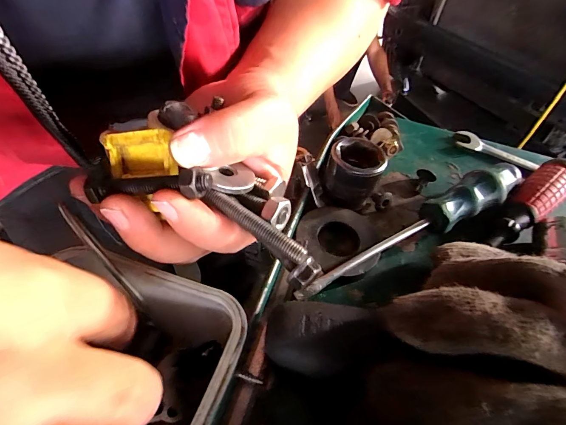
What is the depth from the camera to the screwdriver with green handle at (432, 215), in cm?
18.8
